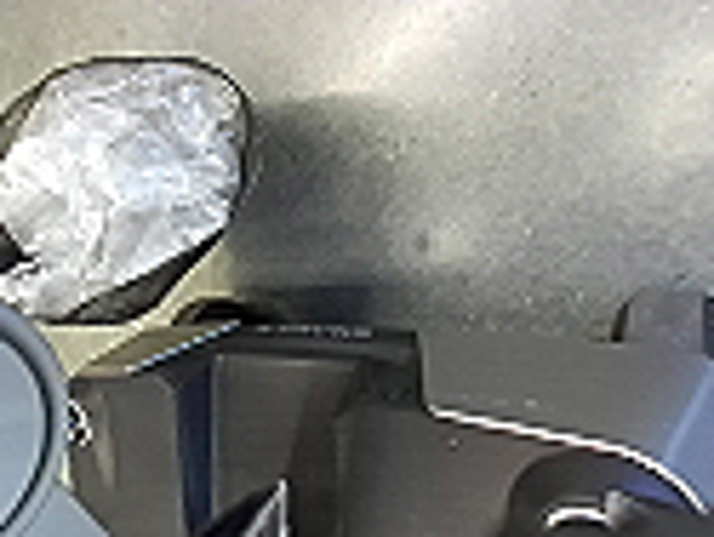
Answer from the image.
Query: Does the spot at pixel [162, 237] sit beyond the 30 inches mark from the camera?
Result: no
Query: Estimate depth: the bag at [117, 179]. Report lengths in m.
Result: ~0.433 metres
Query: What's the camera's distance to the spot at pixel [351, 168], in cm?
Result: ~63.5 centimetres
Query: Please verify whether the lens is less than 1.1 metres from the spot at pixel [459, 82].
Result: yes
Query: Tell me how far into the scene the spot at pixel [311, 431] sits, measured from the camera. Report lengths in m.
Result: ~0.437 metres
